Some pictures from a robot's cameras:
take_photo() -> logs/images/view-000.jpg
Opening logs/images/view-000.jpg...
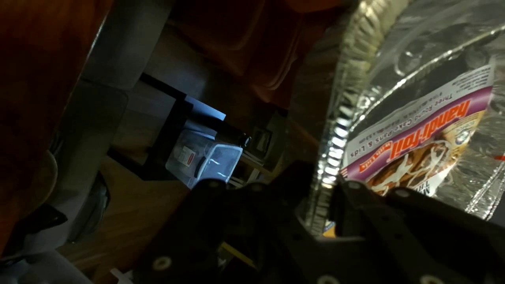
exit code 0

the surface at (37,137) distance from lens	14.7 in
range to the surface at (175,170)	65.9 in
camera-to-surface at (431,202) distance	4.5 in
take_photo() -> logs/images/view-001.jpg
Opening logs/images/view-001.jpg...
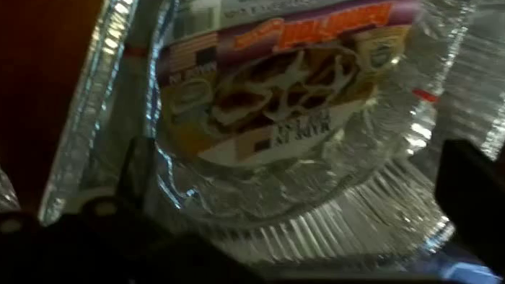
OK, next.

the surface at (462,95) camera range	15.9 in
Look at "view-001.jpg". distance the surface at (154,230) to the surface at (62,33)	7.0 in
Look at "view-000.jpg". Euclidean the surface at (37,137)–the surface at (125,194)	75.6 in
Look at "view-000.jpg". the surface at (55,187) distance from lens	45.6 in
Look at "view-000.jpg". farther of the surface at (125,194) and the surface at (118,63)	The surface at (125,194)
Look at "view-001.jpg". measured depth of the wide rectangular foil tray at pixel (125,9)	8.0 in
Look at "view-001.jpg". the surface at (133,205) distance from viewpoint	4.7 in
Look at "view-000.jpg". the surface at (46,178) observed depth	36.3 in
